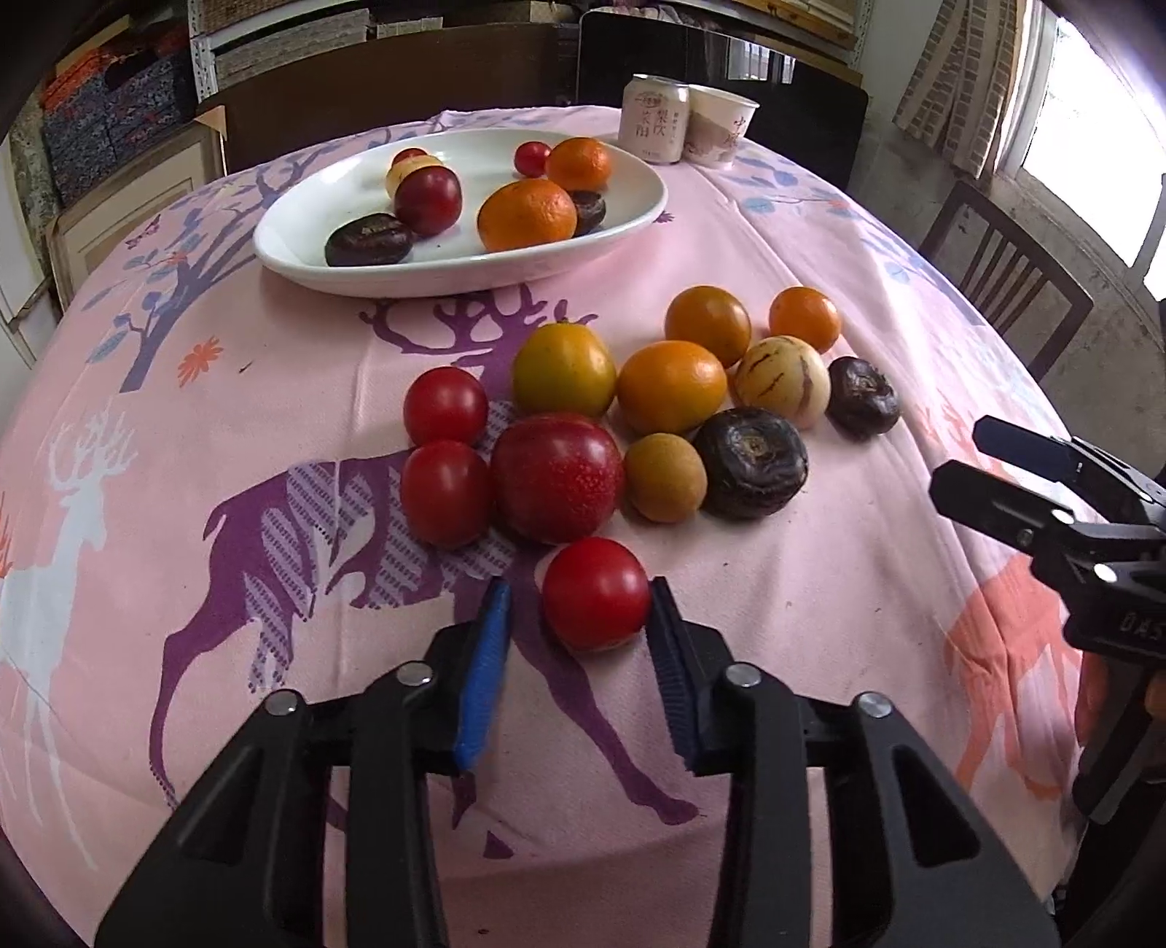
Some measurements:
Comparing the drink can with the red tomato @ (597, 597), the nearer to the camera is the red tomato.
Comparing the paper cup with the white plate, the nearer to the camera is the white plate.
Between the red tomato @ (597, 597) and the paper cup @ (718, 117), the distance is 44 cm.
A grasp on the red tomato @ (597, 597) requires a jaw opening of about 3 cm.
